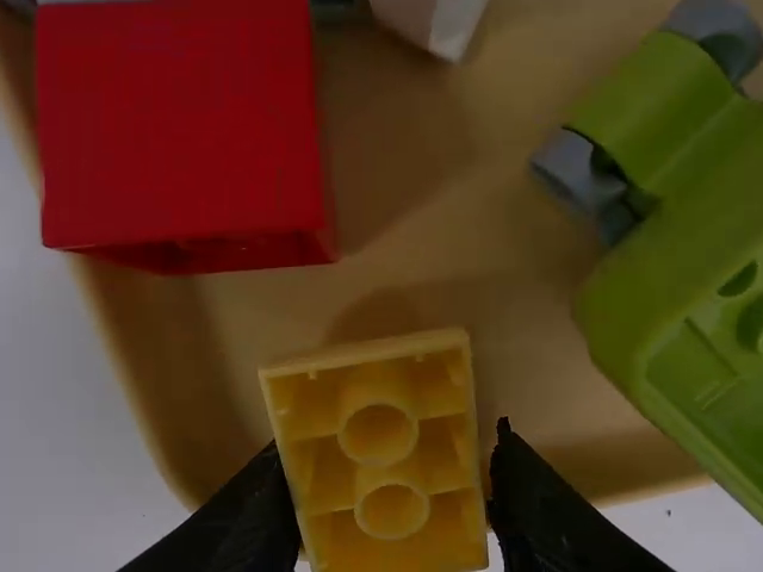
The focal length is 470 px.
Relative to my fingers, the yellow block at x=311, y=477 is on my left.
